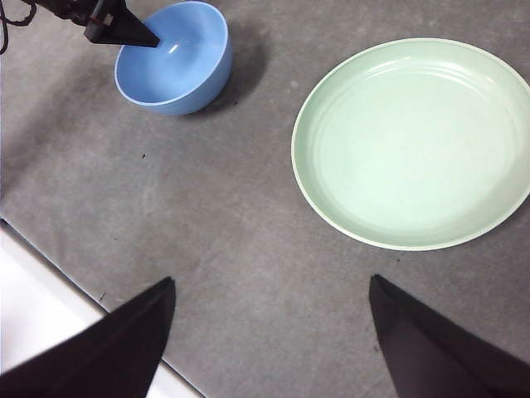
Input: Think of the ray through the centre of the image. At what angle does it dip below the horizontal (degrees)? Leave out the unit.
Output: 62
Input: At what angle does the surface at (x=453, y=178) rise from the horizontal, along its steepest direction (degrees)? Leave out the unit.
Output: 4
